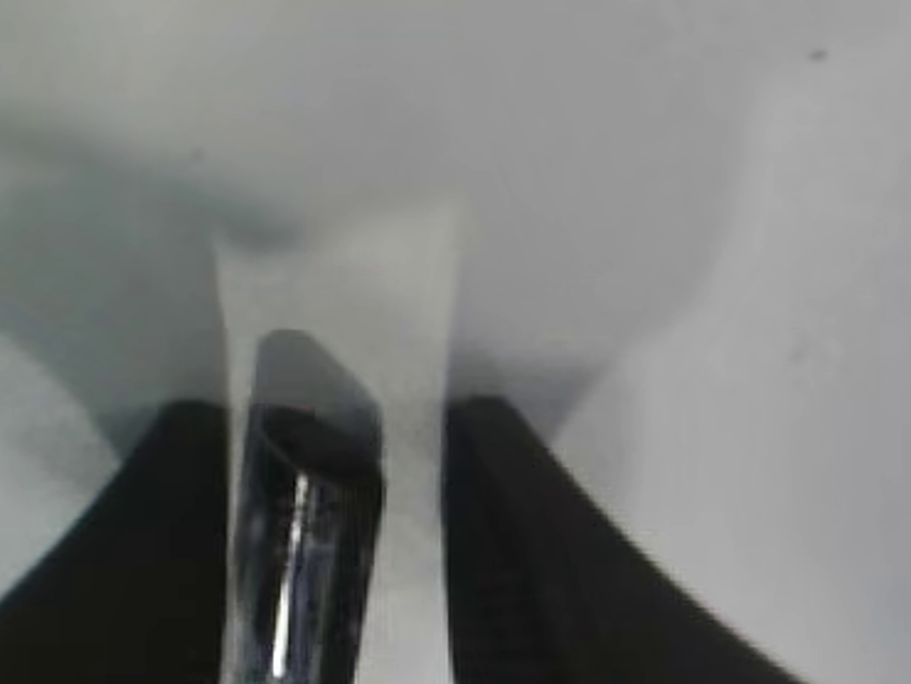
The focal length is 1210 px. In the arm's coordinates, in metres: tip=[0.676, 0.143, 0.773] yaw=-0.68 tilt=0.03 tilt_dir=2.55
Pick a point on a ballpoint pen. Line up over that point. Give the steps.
Ballpoint pen: pixel (289, 608)
Where the gripper would land: (340, 489)
Offset right in the image ≈ -0.004 m
Offset up in the image ≈ -0.003 m
Image right, in the arm's axes = (cos(yaw), sin(yaw)) = (cos(-0.68), sin(-0.68)) = (0.778, -0.629)
Image up, in the arm's axes = (-sin(yaw), cos(yaw)) = (0.629, 0.778)
Move = offset right × image right + offset up × image up = -0.004 × (0.778, -0.629) + (-0.003) × (0.629, 0.778) = (-0.005, 0.000) m
Target = tip + move = (0.676, 0.143) + (-0.005, 0.000) = (0.671, 0.143) m
Length of the move = √((-0.005)² + 0.000²) = 0.005 m
Already lined up (within 0.02 m)? 0.005 < 0.02, so yes
